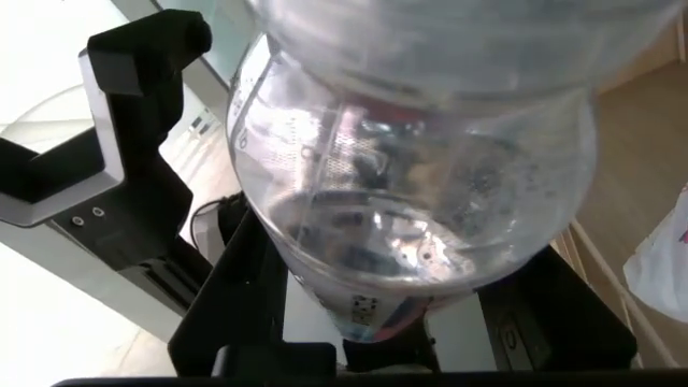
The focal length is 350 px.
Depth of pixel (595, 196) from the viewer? Roughly 62.1 centimetres from the viewpoint.
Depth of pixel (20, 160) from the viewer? Roughly 20.6 centimetres from the viewpoint.
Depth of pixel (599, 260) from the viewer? Roughly 53.7 centimetres from the viewpoint.
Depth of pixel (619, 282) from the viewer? Roughly 50.1 centimetres from the viewpoint.
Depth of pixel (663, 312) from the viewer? Roughly 39.7 centimetres from the viewpoint.
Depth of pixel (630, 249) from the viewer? Roughly 52.5 centimetres from the viewpoint.
